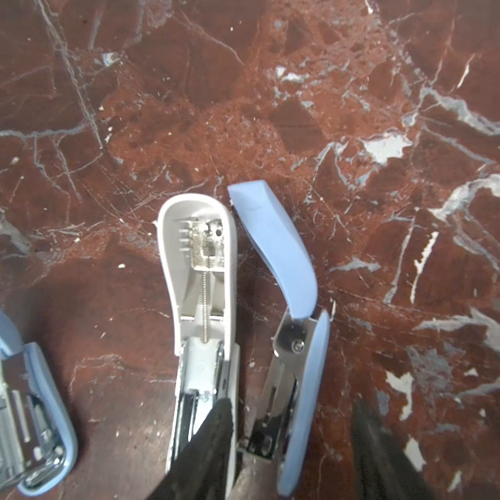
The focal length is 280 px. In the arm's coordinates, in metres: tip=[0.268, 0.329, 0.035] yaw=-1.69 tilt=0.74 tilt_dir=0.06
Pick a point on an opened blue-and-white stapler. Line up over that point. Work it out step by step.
Opened blue-and-white stapler: pixel (196, 277)
Spot straight below the gripper: (290, 403)
Error right in the image ≈ -0.035 m
Error up in the image ≈ 0.044 m
Image right, in the arm's axes = (cos(yaw), sin(yaw)) = (cos(-1.69), sin(-1.69)) = (-0.119, -0.993)
Image up, in the arm's axes = (-sin(yaw), cos(yaw)) = (0.993, -0.119)
Move = error right × image right + error up × image up = -0.035 × (-0.119, -0.993) + 0.044 × (0.993, -0.119) = (0.048, 0.030) m
Target = tip + move = (0.268, 0.329) + (0.048, 0.030) = (0.316, 0.359) m
Distance to move = √(0.048² + 0.030²) = 0.057 m
Lined up before moving (within 0.02 m)? 0.057 ≥ 0.02, so no
